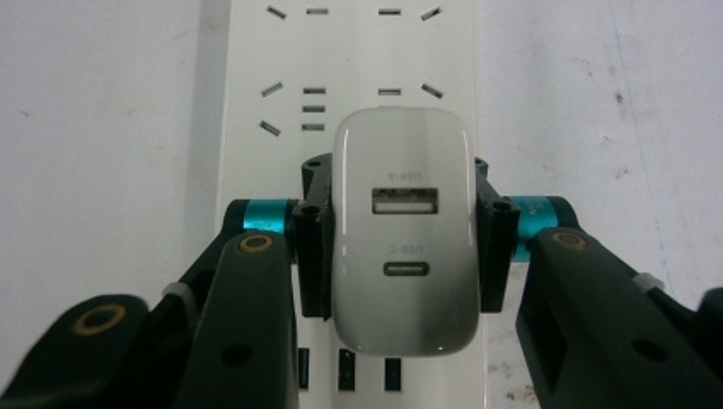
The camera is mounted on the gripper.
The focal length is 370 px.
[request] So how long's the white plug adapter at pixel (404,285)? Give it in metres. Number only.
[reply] 0.058
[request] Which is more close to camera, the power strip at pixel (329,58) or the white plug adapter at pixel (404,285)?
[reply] white plug adapter
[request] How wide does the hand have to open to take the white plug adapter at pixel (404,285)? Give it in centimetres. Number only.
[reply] 3.2
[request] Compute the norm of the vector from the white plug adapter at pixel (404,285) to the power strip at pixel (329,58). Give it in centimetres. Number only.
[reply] 8.3
